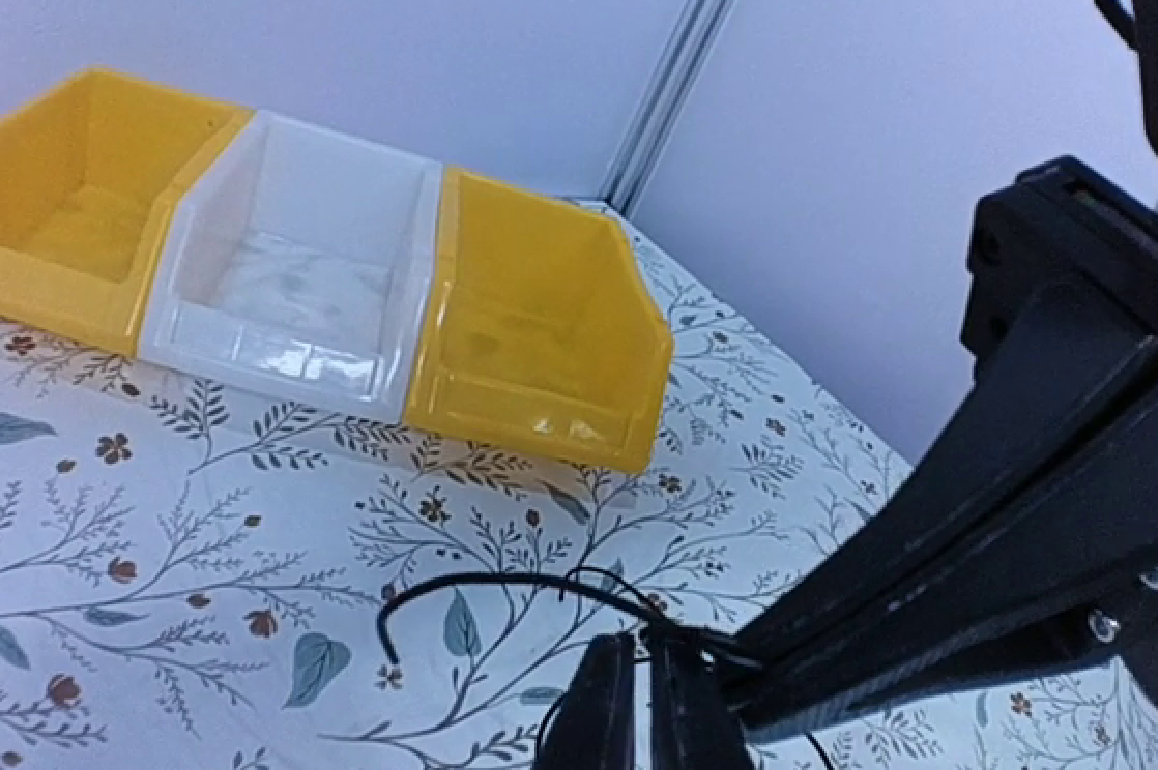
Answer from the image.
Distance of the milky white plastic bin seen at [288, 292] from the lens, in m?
0.364 m
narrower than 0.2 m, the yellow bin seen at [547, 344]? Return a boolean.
true
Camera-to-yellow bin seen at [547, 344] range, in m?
0.441 m
